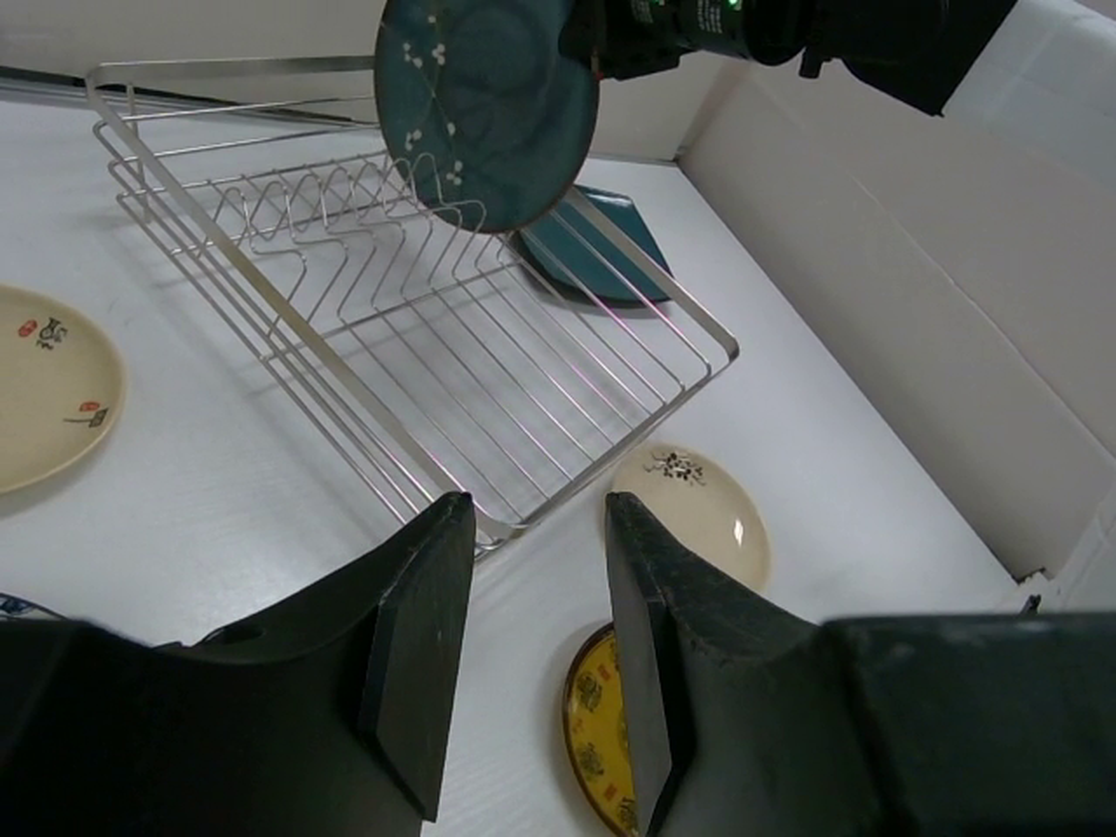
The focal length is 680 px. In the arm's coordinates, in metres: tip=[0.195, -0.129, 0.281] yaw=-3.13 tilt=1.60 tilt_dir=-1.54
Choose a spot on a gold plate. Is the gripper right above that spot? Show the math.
Gold plate: pixel (595, 728)
Where the gripper would land: (318, 790)
Error right in the picture ~ 0.156 m
Error up in the picture ~ 0.049 m
Picture right, in the arm's axes = (cos(yaw), sin(yaw)) = (cos(-3.13), sin(-3.13)) = (-1.000, -0.012)
Picture up, in the arm's axes = (-sin(yaw), cos(yaw)) = (0.012, -1.000)
Move = error right * picture right + error up * picture up = 0.156 * (-1.000, -0.012) + 0.049 * (0.012, -1.000) = (-0.155, -0.051) m
Target = tip + move = (0.195, -0.129) + (-0.155, -0.051) = (0.040, -0.180) m
Distance to move = sqrt((-0.155)**2 + (-0.051)**2) = 0.163 m
Lined up (within 0.02 m)? 0.163 >= 0.02, so no
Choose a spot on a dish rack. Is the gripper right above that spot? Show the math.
Dish rack: pixel (450, 370)
Where the gripper would land: (318, 790)
Error right in the picture ~ 0.035 m
Error up in the picture ~ 0.314 m
Picture right, in the arm's axes = (cos(yaw), sin(yaw)) = (cos(-3.13), sin(-3.13)) = (-1.000, -0.012)
Picture up, in the arm's axes = (-sin(yaw), cos(yaw)) = (0.012, -1.000)
Move = error right * picture right + error up * picture up = 0.035 * (-1.000, -0.012) + 0.314 * (0.012, -1.000) = (-0.031, -0.314) m
Target = tip + move = (0.195, -0.129) + (-0.031, -0.314) = (0.164, -0.443) m
Distance to move = sqrt((-0.031)**2 + (-0.314)**2) = 0.316 m
Lined up (within 0.02 m)? 0.316 >= 0.02, so no
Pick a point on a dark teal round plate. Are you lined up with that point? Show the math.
Dark teal round plate: pixel (485, 112)
Where the gripper would land: (318, 790)
Error right in the picture ~ -0.002 m
Error up in the picture ~ 0.425 m
Picture right, in the arm's axes = (cos(yaw), sin(yaw)) = (cos(-3.13), sin(-3.13)) = (-1.000, -0.012)
Picture up, in the arm's axes = (-sin(yaw), cos(yaw)) = (0.012, -1.000)
Move = error right * picture right + error up * picture up = -0.002 * (-1.000, -0.012) + 0.425 * (0.012, -1.000) = (0.007, -0.425) m
Target = tip + move = (0.195, -0.129) + (0.007, -0.425) = (0.202, -0.554) m
Distance to move = sqrt(0.007**2 + (-0.425)**2) = 0.425 m
Lined up (within 0.02 m)? 0.425 >= 0.02, so no
